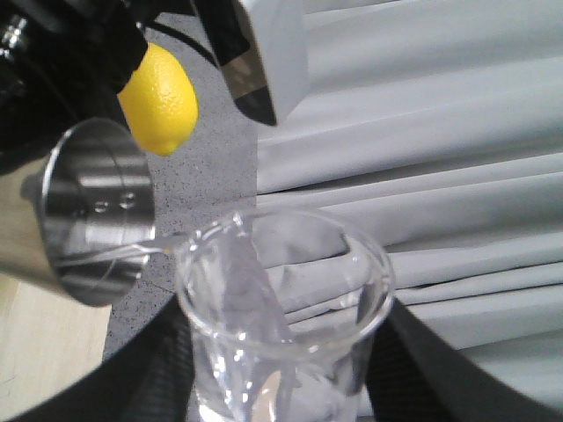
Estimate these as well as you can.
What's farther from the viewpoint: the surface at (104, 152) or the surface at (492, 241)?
The surface at (492, 241).

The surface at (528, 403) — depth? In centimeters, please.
6.4 cm.

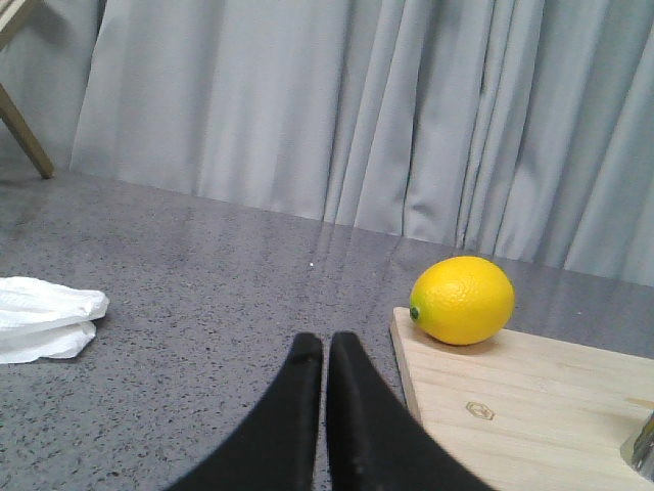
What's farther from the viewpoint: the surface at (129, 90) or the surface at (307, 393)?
The surface at (129, 90).

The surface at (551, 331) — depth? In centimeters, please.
52.4 cm.

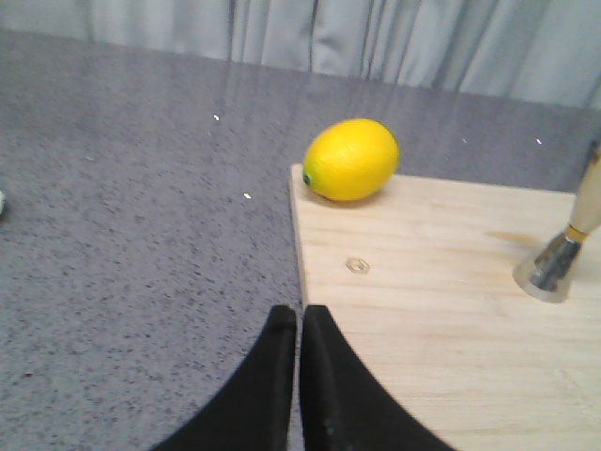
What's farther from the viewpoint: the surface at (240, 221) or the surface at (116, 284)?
The surface at (240, 221).

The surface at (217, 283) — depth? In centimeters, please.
32.5 cm.

